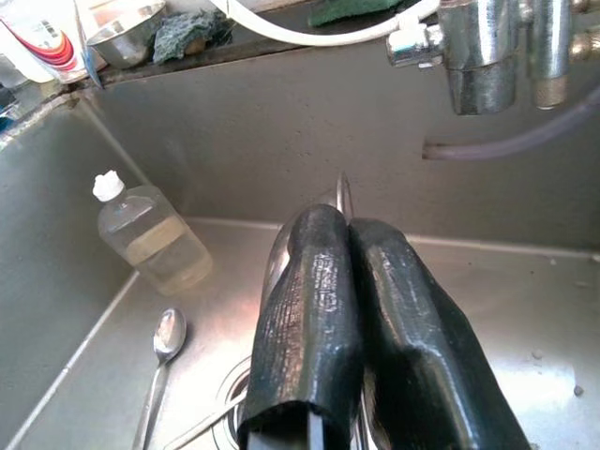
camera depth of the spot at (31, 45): 0.387m.
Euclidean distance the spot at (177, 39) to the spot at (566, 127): 0.307m.
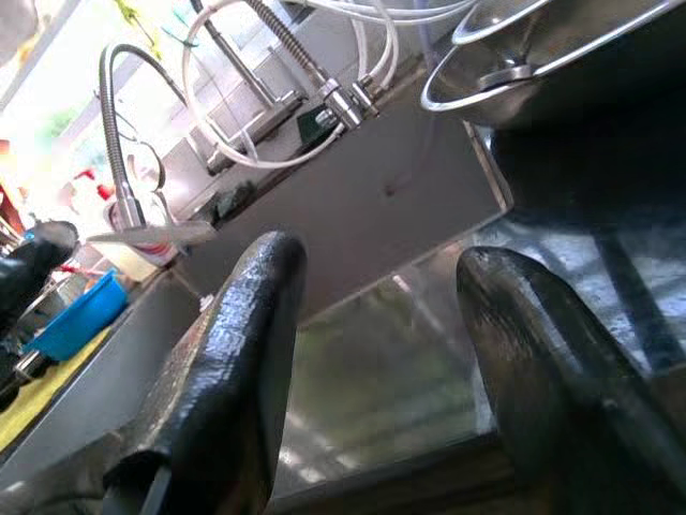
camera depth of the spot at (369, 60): 0.546m.
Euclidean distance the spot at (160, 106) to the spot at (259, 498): 0.750m.
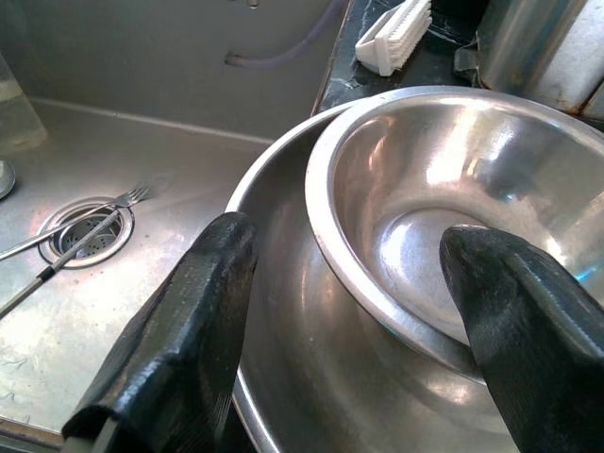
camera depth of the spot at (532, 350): 0.064m.
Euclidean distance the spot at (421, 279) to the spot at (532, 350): 0.084m.
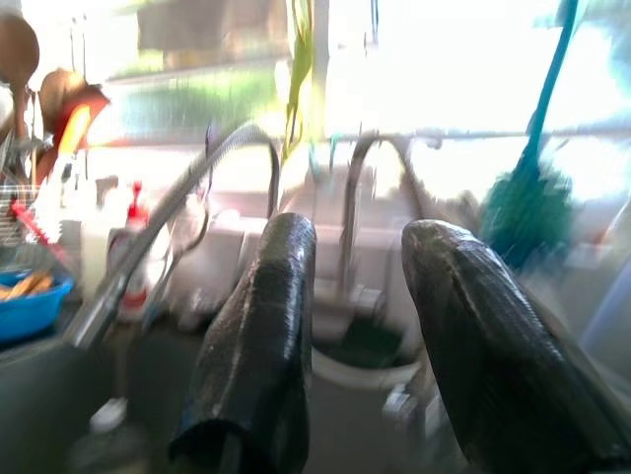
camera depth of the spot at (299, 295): 0.064m.
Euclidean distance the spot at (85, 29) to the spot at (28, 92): 0.176m.
